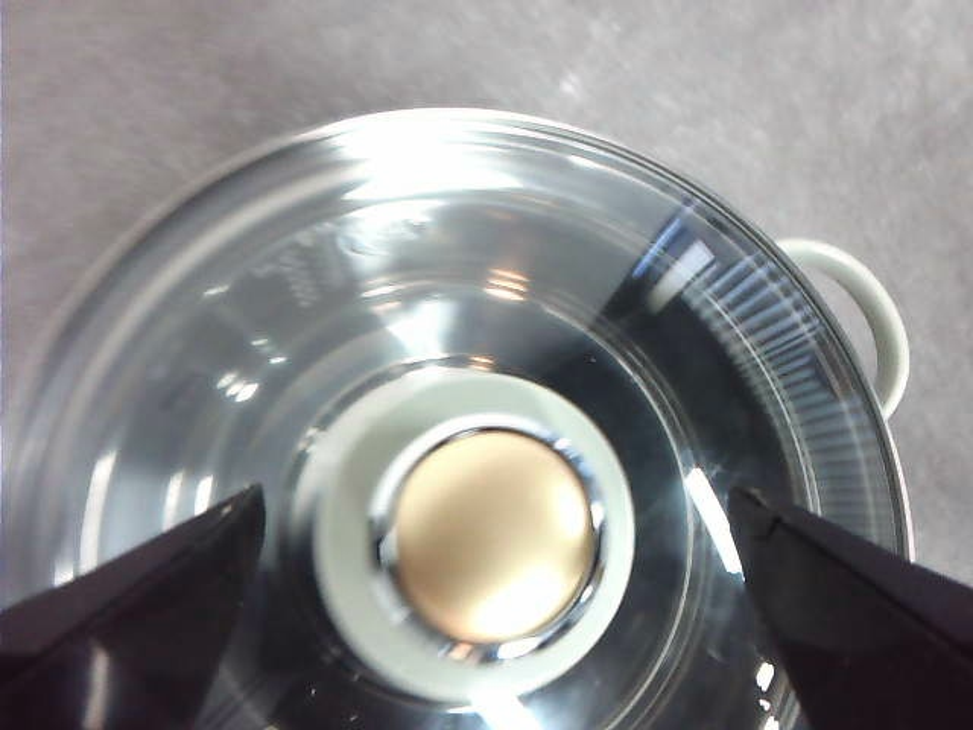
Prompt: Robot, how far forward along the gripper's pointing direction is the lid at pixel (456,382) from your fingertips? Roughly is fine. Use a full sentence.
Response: The along-axis distance from the fingertips to the lid at pixel (456,382) works out to 0.03 m.

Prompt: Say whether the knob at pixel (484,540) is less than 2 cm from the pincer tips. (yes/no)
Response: yes

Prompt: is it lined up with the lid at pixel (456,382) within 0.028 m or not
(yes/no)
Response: yes

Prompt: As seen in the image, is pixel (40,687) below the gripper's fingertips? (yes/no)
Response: Yes.

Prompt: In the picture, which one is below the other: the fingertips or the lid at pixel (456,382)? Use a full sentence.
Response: The fingertips appear below the lid at pixel (456,382) in the picture.

